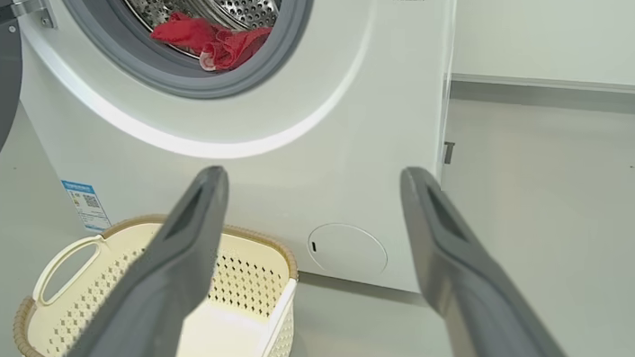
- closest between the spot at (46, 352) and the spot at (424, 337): the spot at (46, 352)
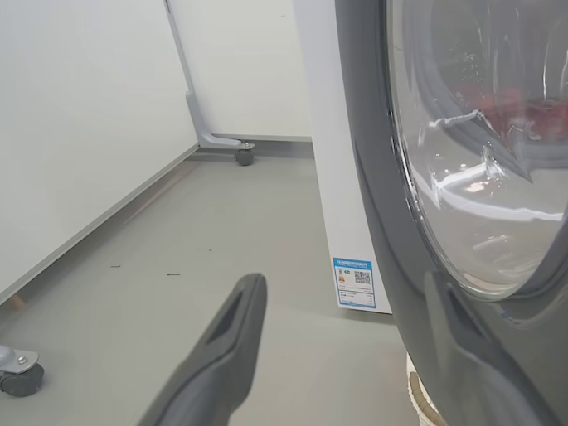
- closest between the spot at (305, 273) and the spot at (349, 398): the spot at (349, 398)
